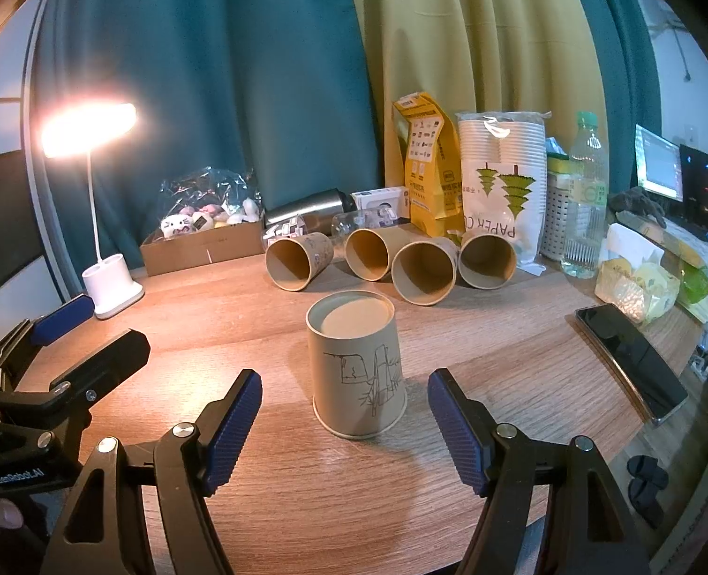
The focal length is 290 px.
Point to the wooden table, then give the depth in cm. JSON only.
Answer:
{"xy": [302, 481], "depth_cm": 14.9}

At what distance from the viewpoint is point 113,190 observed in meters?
0.430

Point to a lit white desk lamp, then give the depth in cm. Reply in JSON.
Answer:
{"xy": [112, 284], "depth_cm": 36.0}

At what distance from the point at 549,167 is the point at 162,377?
0.546 meters

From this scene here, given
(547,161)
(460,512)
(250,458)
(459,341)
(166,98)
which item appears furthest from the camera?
(166,98)

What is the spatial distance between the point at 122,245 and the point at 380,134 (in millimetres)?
607

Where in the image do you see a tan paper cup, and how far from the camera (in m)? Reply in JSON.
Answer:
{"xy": [356, 364], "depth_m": 0.155}

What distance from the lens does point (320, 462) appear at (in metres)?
0.162

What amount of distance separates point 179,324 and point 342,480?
283mm

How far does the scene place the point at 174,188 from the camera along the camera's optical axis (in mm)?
479

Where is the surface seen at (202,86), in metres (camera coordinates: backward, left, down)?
(-0.419, 0.302, -0.412)

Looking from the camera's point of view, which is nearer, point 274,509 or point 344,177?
point 274,509

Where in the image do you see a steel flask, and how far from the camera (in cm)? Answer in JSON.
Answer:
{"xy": [309, 209], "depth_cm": 51.2}

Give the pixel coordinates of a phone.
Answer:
[630, 359]

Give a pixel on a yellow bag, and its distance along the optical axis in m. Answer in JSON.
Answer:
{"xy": [426, 167], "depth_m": 0.451}

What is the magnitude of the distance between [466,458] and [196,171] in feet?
2.035

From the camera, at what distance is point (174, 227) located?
43.9cm

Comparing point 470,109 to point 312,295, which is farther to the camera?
point 470,109

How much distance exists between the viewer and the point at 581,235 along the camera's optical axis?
0.315 meters

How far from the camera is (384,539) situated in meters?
0.112

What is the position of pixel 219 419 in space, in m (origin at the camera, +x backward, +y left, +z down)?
(-0.077, 0.042, 0.041)

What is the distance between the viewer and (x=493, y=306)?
297mm

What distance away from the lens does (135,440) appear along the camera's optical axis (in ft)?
0.536
